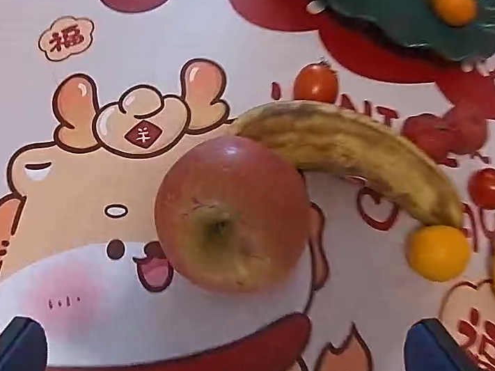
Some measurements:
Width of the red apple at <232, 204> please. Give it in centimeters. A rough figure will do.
About 6 cm.
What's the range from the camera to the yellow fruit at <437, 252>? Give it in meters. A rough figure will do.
About 0.20 m.
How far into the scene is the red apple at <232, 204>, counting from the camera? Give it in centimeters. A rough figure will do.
About 16 cm.
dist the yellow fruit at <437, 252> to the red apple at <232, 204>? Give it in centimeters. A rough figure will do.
About 12 cm.
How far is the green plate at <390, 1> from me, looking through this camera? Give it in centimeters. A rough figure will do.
About 30 cm.
